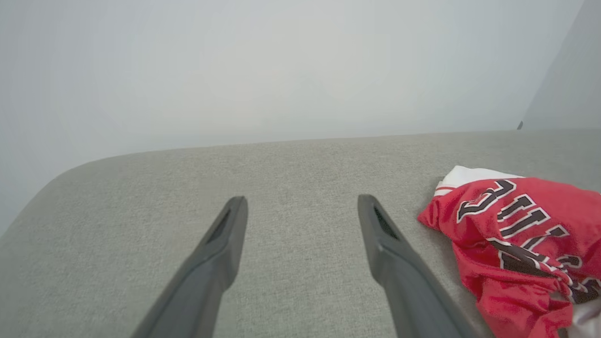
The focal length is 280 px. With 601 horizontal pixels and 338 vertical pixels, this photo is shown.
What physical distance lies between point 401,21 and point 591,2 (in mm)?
448

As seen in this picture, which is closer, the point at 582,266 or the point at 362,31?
the point at 582,266

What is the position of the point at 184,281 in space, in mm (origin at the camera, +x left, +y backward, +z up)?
(28, -68, -27)

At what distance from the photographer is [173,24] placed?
0.416 meters

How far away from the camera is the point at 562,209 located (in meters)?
0.206

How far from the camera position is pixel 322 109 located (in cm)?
57.8

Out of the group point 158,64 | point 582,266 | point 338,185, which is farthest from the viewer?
point 158,64

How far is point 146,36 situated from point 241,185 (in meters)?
0.302

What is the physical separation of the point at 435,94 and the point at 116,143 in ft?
2.217

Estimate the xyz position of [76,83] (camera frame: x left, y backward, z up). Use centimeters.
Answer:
(36.7, -44.3, 14.0)

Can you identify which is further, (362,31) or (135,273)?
(362,31)

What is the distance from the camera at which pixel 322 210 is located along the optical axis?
281mm

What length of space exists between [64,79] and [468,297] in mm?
608

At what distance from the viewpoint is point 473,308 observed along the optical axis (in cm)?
20.8

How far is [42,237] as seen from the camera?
280mm

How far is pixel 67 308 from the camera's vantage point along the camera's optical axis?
22.2 cm

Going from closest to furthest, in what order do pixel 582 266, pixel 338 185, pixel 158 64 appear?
pixel 582 266, pixel 338 185, pixel 158 64

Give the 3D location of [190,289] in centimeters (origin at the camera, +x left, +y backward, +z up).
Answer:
(2.6, -6.7, -2.8)

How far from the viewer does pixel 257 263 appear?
241mm

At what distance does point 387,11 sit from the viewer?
0.469m

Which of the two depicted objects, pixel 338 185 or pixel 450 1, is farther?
pixel 450 1

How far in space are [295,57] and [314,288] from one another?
39.9 centimetres

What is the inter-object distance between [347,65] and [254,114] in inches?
8.10
